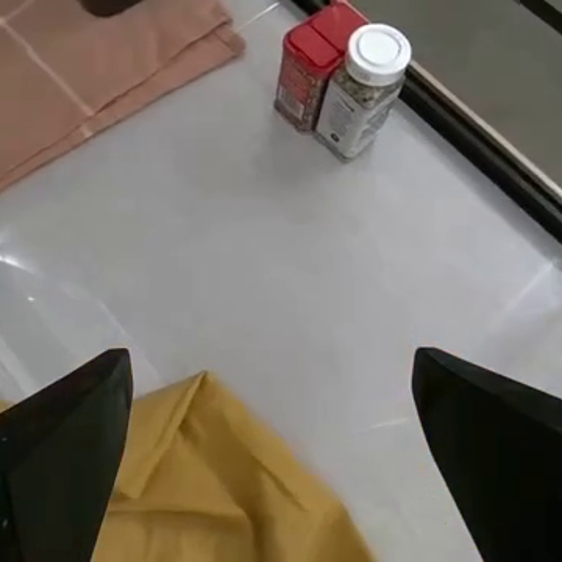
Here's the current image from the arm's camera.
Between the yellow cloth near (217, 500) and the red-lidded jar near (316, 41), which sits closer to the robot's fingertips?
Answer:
the yellow cloth
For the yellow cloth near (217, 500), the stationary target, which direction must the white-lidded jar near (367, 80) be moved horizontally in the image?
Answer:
left
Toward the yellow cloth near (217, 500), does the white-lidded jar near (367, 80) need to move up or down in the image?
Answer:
down
